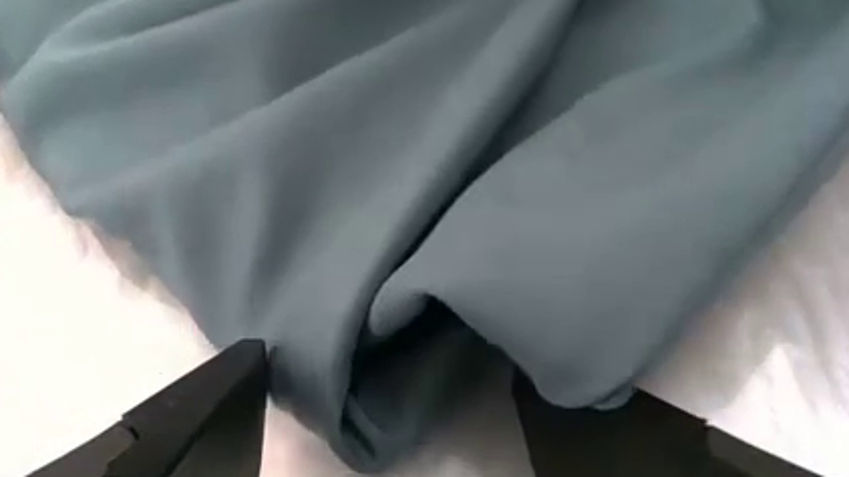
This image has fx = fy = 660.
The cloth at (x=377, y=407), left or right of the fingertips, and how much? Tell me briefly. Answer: 0.2 centimetres left, roughly.
